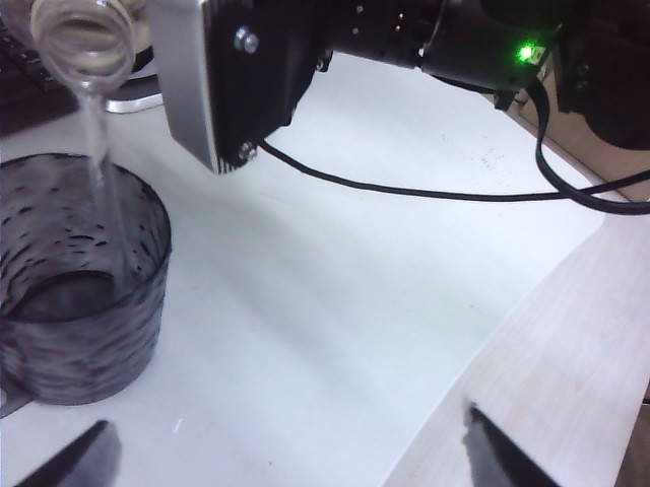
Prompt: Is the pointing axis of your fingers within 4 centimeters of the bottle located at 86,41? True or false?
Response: false

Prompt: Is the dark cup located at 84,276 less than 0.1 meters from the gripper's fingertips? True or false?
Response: false

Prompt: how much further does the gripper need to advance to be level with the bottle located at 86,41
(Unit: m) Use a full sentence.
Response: Along the tool axis, the bottle located at 86,41 sits beyond the tool tip by 0.088 meters.

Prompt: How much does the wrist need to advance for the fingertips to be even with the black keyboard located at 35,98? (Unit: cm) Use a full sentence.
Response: In the gripper's forward direction, the gap from the tips to the black keyboard located at 35,98 measures 23.7 centimeters.

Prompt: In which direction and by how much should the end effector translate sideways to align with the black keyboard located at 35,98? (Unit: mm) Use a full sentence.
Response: To be in line with the black keyboard located at 35,98, the fingertips should slide 184 millimeters left.

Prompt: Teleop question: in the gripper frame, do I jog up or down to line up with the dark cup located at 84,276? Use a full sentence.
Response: For pointing at the dark cup located at 84,276, the required vertical shift in gripper coordinates is down.

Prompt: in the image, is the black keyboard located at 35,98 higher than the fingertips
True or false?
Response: True.

